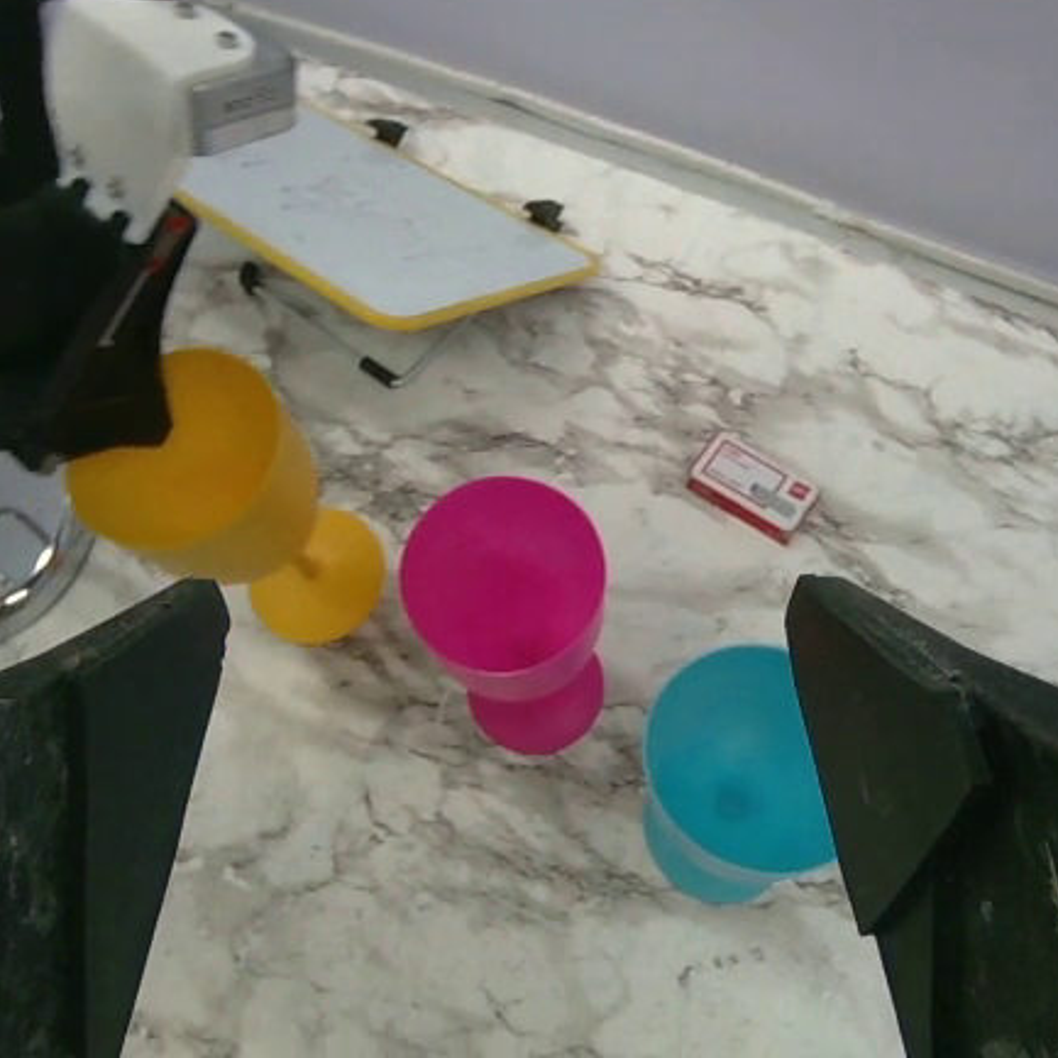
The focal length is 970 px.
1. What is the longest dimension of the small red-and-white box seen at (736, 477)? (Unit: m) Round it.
0.07
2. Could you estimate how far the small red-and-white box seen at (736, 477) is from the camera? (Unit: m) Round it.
0.56
